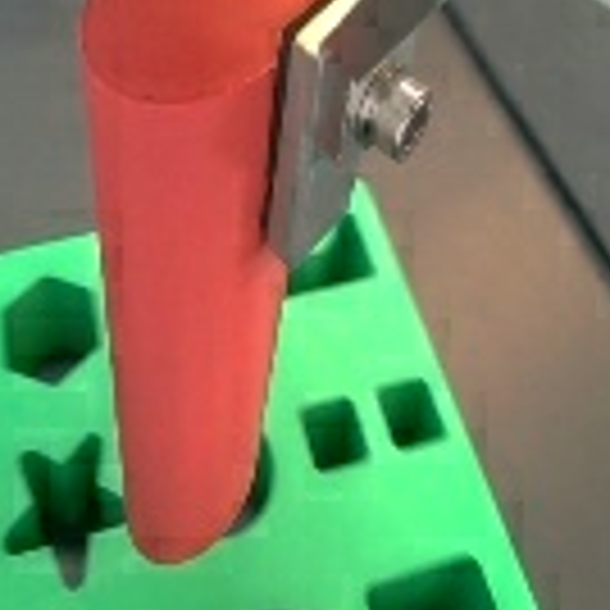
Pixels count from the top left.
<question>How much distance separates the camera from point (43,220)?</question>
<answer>44.2 centimetres</answer>
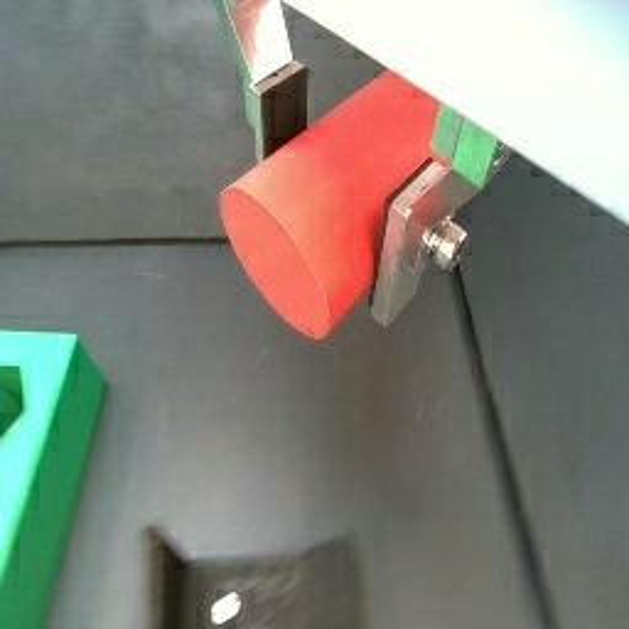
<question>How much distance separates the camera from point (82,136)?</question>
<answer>33.8 centimetres</answer>
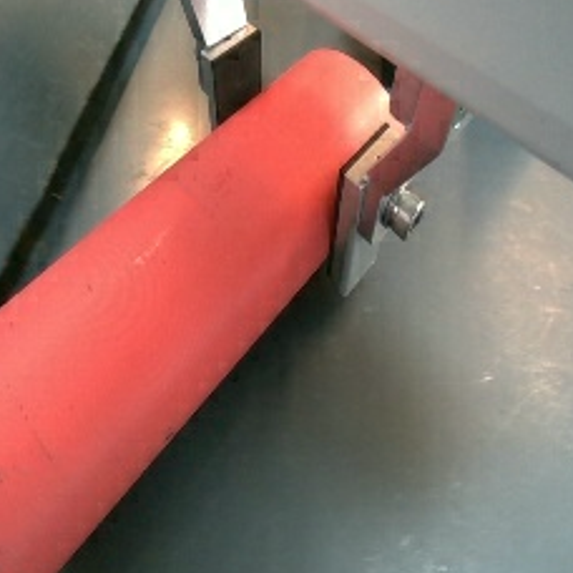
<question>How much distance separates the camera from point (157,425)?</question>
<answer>11.4 centimetres</answer>
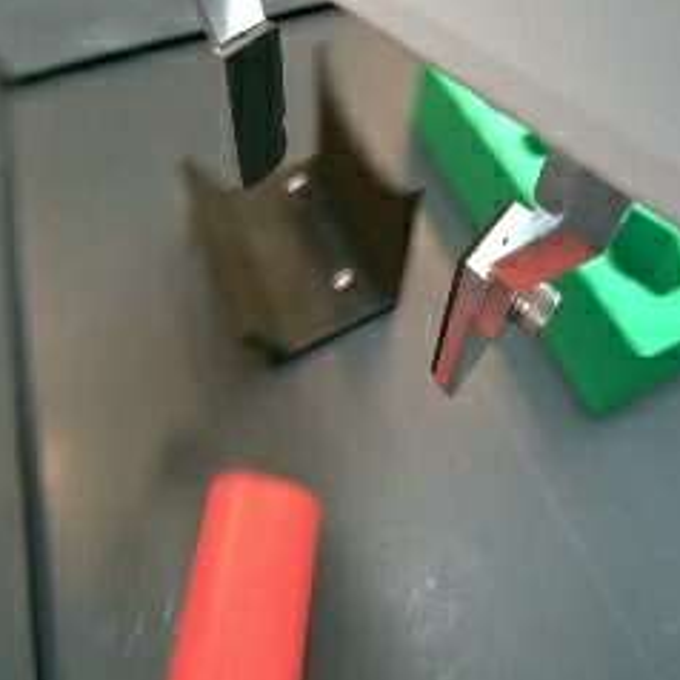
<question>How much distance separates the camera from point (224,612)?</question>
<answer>17.4 centimetres</answer>
